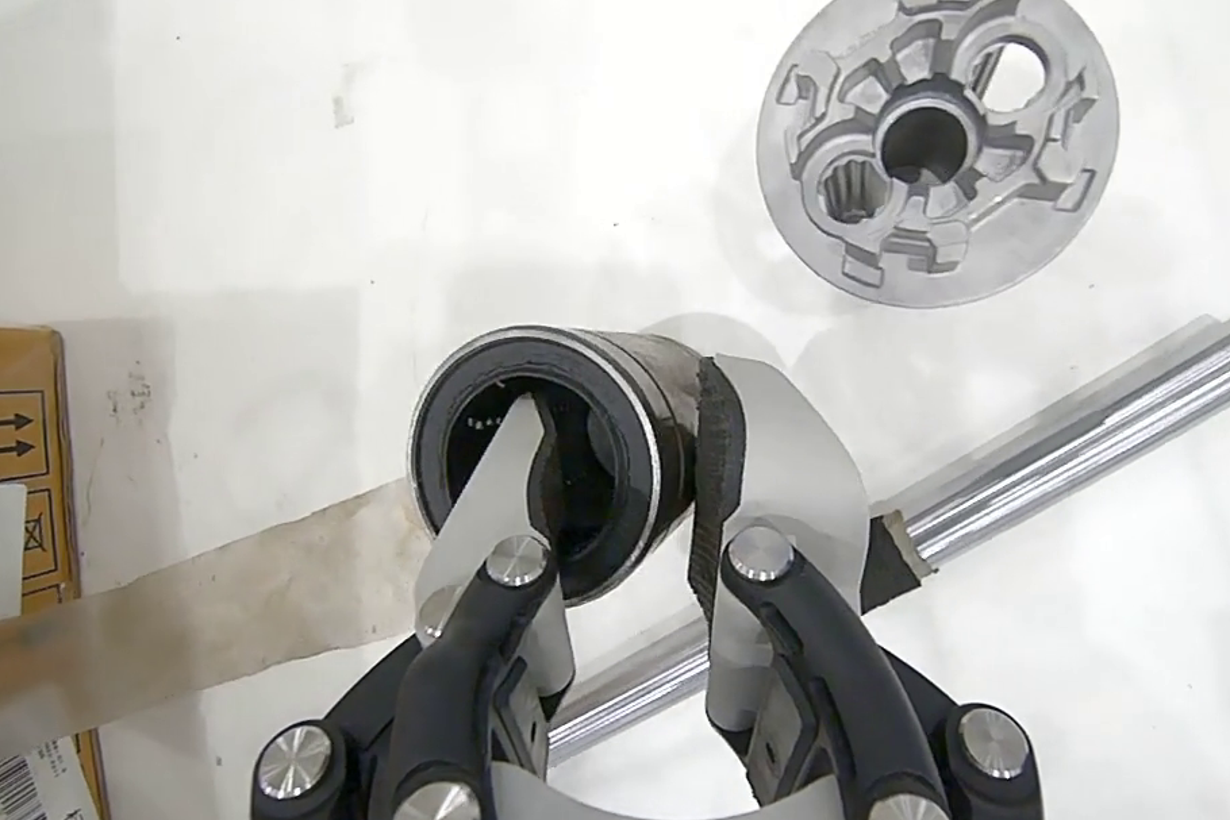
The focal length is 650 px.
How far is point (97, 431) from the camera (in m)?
0.232
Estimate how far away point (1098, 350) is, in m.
0.148
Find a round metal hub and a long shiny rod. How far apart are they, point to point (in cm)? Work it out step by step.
Round metal hub: at (910, 174), depth ≈ 10.1 cm
Long shiny rod: at (1203, 368), depth ≈ 13.1 cm
Difference in the image plane ≈ 7.9 cm
Depth difference = 13.1 − 10.1 = 3.0 cm
Straight-line distance = √(difference in the image plane² + depth difference²) = √(7.9² + 3.0²) = 8.5 cm
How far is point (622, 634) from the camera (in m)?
0.184
